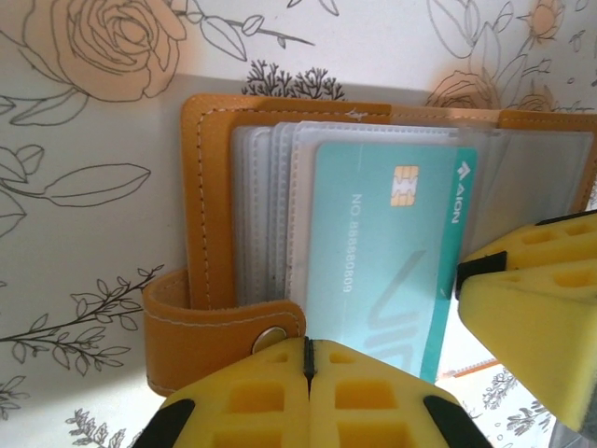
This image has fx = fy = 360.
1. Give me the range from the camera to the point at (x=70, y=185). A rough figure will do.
About 0.07 m.
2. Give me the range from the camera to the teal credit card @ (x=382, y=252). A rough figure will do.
About 0.10 m.
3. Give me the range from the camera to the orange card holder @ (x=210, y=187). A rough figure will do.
About 0.08 m.
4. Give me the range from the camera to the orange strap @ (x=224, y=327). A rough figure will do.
About 0.08 m.
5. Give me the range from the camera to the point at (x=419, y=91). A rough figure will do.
About 0.11 m.
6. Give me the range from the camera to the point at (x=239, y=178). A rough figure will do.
About 0.08 m.
